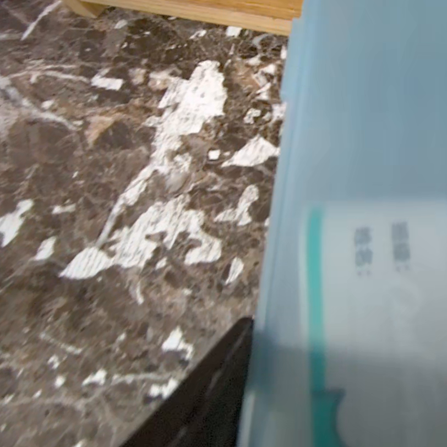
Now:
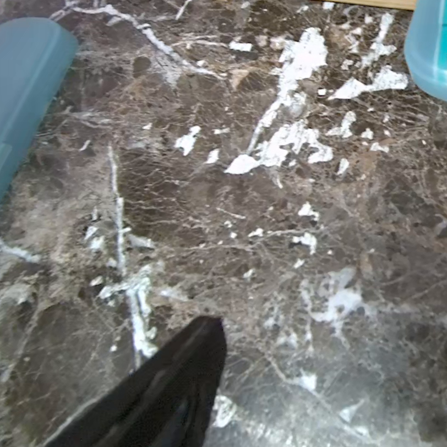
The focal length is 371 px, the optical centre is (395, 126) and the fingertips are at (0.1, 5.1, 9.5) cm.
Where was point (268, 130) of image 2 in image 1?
[132, 209]
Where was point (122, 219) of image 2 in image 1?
out of view
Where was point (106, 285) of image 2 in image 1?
out of view
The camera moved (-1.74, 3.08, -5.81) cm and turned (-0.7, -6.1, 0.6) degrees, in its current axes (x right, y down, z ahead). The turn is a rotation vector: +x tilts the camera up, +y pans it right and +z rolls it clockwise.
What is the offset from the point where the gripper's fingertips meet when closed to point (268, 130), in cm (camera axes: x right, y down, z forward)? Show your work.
Same point in image 1: (132, 209)
Lens distortion: small
With the camera's turn undone = (132, 209) rotated by (0.7, 6.1, -0.6) degrees = (189, 201)
Shift in x = 189 - 268 = -79 px
Pixels from centre = 189 - 395 = -206 px
Depth = (focal length · move right - pixels from centre · move ahead) / shift = (371 · (-1.74) - (-206) · (-5.81)) / (-79) = (-645.54 - 1196.86) / (-79) = -1842.4 / (-79) = 23.3 cm
Right of the camera = (x - centre x) · depth / focal length = (268 - 395) · 23.3 / 371 = -8.0 cm
Down from the camera = (y - centre y) · depth / focal length = (130 - 126) · 23.3 / 371 = 0.3 cm
From the fingertips = (right, down, depth) - fingertips = (-8.0, 0.3, 23.3) - (0.1, 5.1, 9.5) = (-8.1, -4.8, 13.8) cm
Between the fingers? no
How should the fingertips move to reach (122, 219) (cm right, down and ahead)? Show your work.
Same point in image 1: out of view, so can't triangulate
Depth ≈ 22.6 cm
Right of the camera ≈ -16.7 cm
Down from the camera ≈ 5.3 cm
From the fingertips = (right, down, depth) - fingertips = (-16.7, 5.3, 22.6) - (0.1, 5.1, 9.5) = (-16.8, 0.2, 13.1) cm
Between the fingers? no
